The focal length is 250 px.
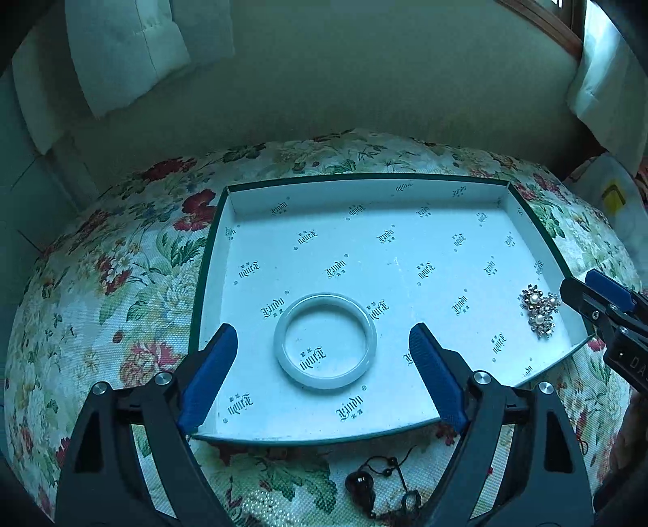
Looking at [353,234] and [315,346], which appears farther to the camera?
[353,234]

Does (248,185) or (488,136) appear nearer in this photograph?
(248,185)

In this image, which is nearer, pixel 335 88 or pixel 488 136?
pixel 335 88

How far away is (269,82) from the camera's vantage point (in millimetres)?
337

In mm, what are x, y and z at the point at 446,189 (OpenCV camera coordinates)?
(135, -80, 242)

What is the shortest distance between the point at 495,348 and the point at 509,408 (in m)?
0.126

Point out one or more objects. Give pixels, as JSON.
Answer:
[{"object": "bangle", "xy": [325, 339]}]

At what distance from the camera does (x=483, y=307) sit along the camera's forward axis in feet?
0.586

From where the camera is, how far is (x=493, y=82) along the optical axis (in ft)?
1.072

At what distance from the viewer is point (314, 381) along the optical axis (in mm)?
146

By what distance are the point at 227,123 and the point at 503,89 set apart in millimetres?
580

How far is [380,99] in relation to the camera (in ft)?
1.252

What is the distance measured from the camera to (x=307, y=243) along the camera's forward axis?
22.0 centimetres

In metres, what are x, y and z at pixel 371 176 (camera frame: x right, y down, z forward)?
(0.047, -0.083, 0.229)

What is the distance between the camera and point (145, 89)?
16.7cm

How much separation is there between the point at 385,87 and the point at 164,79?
36.0 cm

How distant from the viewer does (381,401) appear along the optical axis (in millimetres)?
141

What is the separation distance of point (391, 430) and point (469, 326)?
110 mm
